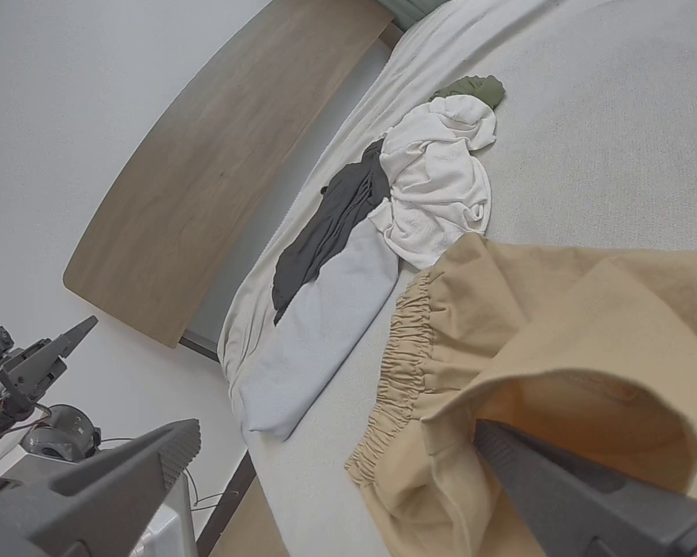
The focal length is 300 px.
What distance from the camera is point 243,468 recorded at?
986 mm

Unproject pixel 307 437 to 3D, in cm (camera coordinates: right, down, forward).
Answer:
(-4.5, 18.1, 31.3)

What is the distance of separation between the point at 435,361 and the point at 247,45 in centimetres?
108.9

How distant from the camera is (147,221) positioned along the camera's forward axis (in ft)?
2.37

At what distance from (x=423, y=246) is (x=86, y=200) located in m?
0.93

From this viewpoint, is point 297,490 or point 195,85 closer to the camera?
point 297,490

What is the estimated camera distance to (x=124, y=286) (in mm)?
709

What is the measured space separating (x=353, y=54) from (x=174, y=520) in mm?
1328

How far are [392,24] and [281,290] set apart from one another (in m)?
1.26

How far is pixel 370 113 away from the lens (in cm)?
73.8

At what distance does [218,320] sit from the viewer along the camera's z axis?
876 millimetres

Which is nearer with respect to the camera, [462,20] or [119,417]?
[462,20]

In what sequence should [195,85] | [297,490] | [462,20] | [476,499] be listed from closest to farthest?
[476,499], [297,490], [462,20], [195,85]

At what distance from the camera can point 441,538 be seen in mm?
147

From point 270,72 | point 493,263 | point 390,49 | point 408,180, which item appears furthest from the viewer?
point 390,49

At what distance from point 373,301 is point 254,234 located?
670 millimetres

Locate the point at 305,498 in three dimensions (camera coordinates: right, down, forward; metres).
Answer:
(-0.042, 0.227, 0.262)

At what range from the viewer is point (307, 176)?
3.185 ft

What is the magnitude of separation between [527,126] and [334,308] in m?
0.32

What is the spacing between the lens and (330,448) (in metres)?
0.28

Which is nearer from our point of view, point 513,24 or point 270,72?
point 513,24

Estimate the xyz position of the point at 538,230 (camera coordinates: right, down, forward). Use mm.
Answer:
(158, -39, 221)

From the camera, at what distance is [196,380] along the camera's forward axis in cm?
88.2
